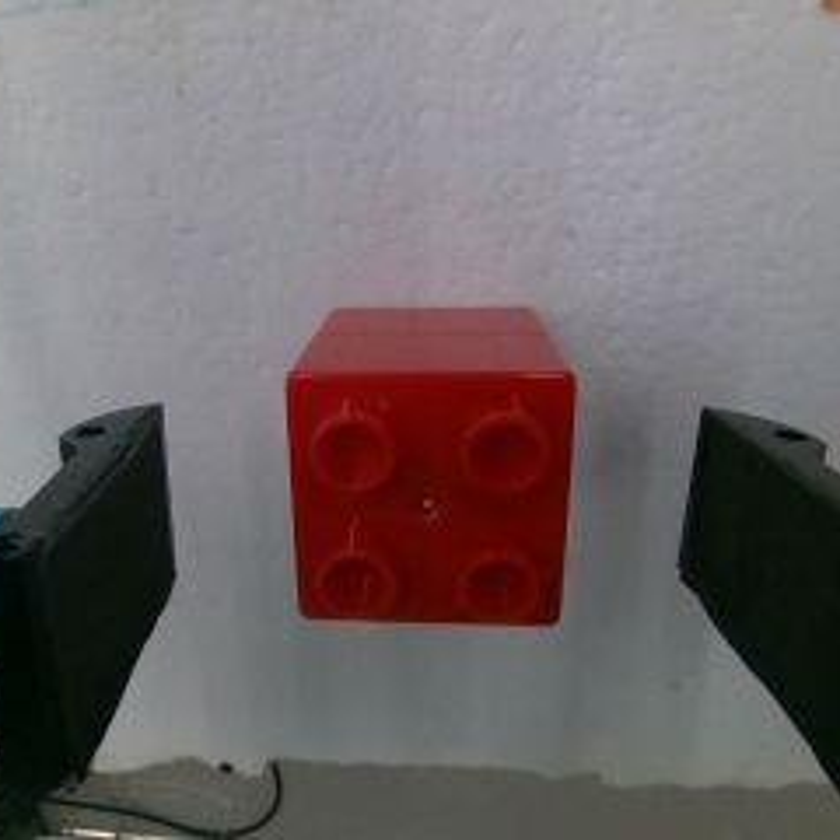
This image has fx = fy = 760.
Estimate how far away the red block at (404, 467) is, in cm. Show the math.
Physical size: about 3.0 cm
Edges: (292, 467), (568, 467)
Size in the image = 568 - 292 = 276 px
Distance = focal length * physical size / size in the image = 760 * 3.0 / 276 = 8.3 cm
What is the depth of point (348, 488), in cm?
8.1
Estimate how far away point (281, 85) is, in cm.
10.7
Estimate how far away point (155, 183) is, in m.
0.113
